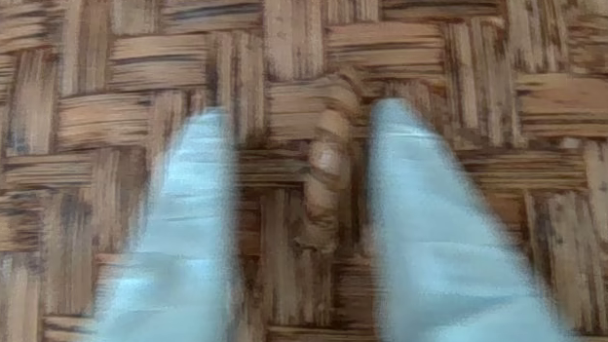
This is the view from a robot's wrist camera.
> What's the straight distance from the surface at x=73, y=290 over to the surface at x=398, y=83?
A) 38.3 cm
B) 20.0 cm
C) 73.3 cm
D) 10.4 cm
D
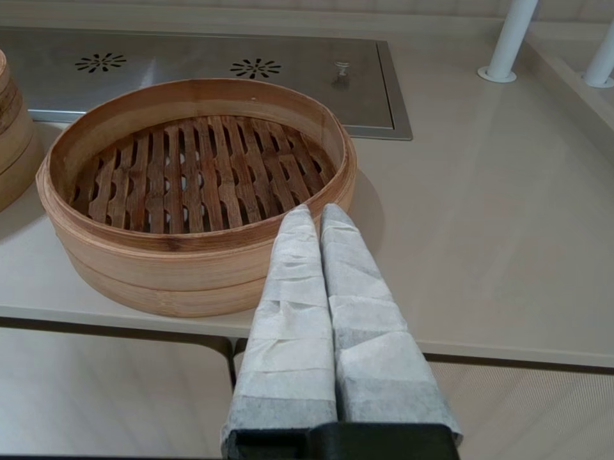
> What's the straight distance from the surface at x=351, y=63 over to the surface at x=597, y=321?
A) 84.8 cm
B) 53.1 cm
B
